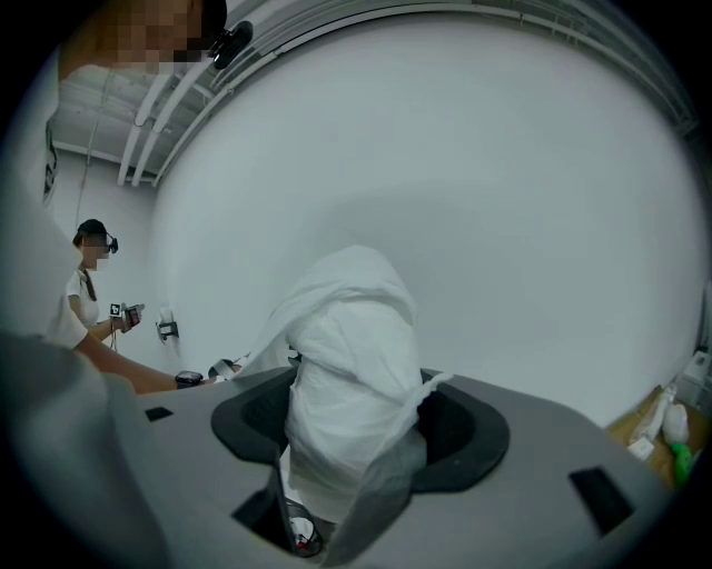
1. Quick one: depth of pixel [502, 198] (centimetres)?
25.7 centimetres
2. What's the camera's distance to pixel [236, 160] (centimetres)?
50.6 centimetres
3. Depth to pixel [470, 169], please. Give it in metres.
0.276 metres
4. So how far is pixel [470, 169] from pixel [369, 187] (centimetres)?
22.3 centimetres
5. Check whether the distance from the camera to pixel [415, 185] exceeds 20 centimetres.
yes
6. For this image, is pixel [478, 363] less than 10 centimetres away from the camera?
no
